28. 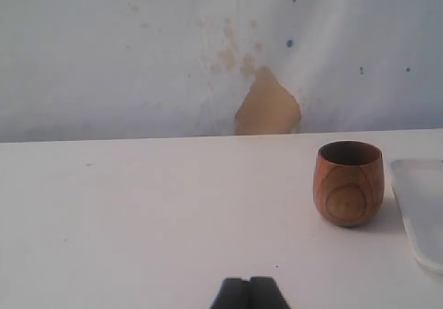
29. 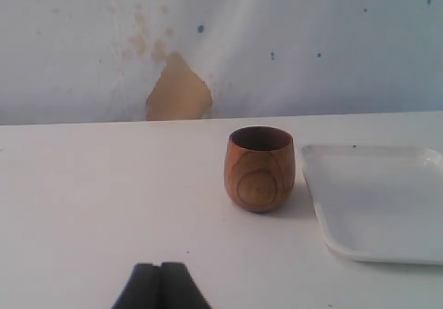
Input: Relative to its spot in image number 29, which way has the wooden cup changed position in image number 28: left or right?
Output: Right
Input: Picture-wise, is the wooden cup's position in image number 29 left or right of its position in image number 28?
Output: Left
